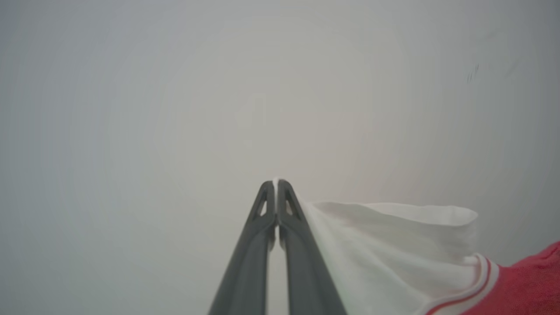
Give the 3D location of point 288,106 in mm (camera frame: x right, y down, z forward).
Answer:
(14, -64, 310)

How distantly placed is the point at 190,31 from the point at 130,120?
179 mm

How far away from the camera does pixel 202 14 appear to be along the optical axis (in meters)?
0.355

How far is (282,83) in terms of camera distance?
298 mm

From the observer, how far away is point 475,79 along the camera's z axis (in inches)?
14.64

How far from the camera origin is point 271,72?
298 mm

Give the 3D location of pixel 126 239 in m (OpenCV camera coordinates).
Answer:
(-0.262, 0.151, 0.363)

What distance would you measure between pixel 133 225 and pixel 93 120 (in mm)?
189

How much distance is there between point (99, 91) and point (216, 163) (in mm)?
223

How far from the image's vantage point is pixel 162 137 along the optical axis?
355mm

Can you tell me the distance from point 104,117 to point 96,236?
0.204m

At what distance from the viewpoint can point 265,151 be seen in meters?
0.361

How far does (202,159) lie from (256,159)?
91 millimetres

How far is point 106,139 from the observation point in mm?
350

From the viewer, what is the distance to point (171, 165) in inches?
14.23

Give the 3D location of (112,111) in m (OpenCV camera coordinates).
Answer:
(-0.274, -0.066, 0.346)

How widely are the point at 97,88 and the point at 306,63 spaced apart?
1.105ft

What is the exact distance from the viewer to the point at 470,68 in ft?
1.216
